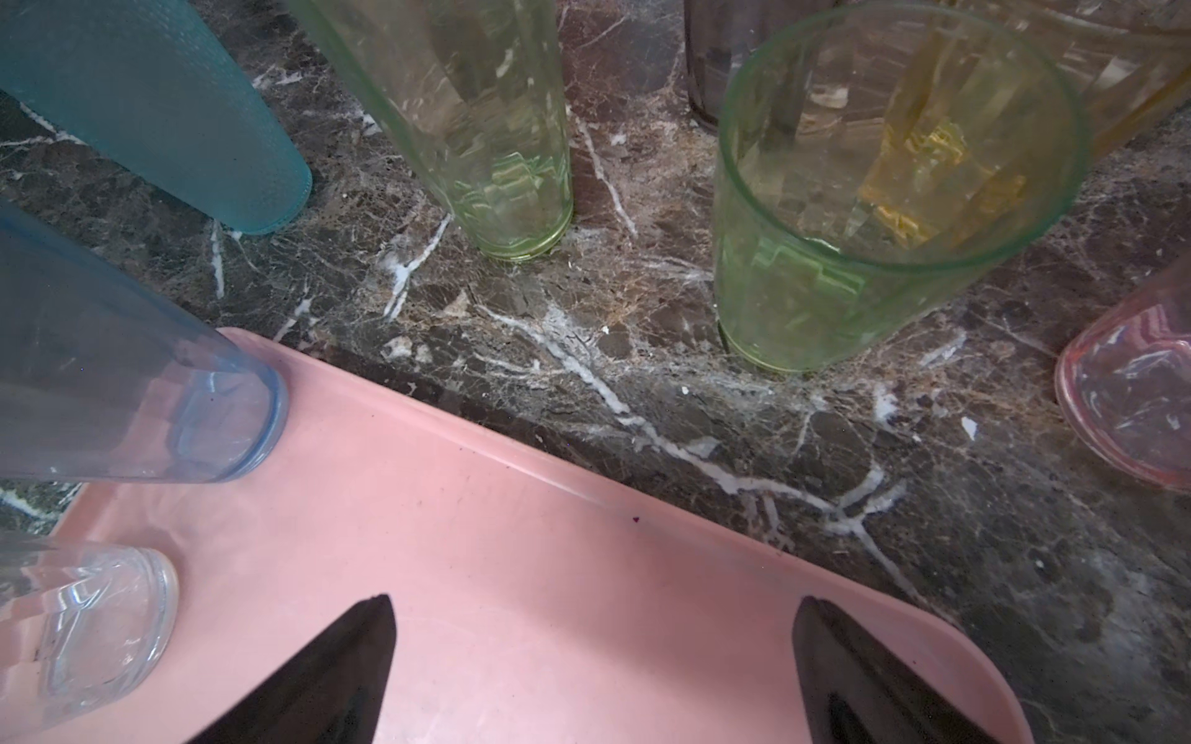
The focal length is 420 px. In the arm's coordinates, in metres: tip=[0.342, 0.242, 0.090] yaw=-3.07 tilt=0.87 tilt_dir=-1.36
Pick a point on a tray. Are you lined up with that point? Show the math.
Tray: at (593, 618)
Spot straight below the gripper: (617, 599)
Error right in the picture ≈ -0.009 m
Error up in the picture ≈ -0.006 m
Picture right, in the arm's axes = (cos(yaw), sin(yaw)) = (cos(-3.07), sin(-3.07)) = (-0.997, -0.072)
Picture up, in the arm's axes = (-sin(yaw), cos(yaw)) = (0.072, -0.997)
Move = error right × picture right + error up × picture up = -0.009 × (-0.997, -0.072) + (-0.006) × (0.072, -0.997) = (0.009, 0.007) m
New position = tip + move = (0.342, 0.242) + (0.009, 0.007) = (0.351, 0.249) m
Length of the move = √(0.009² + 0.007²) = 0.011 m
Lined up (within 0.02 m)? 0.011 < 0.02, so yes
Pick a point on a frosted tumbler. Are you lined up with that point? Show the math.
Frosted tumbler: at (134, 396)
Spot straight below the gripper: (617, 599)
Error right in the picture ≈ -0.160 m
Error up in the picture ≈ 0.064 m
Picture right, in the arm's axes = (cos(yaw), sin(yaw)) = (cos(-3.07), sin(-3.07)) = (-0.997, -0.072)
Picture up, in the arm's axes = (-sin(yaw), cos(yaw)) = (0.072, -0.997)
Move = error right × picture right + error up × picture up = -0.160 × (-0.997, -0.072) + 0.064 × (0.072, -0.997) = (0.164, -0.052) m
New position = tip + move = (0.342, 0.242) + (0.164, -0.052) = (0.506, 0.190) m
Length of the move = √(0.164² + (-0.052)²) = 0.172 m
Lined up (within 0.02 m)? 0.172 ≥ 0.02, so no
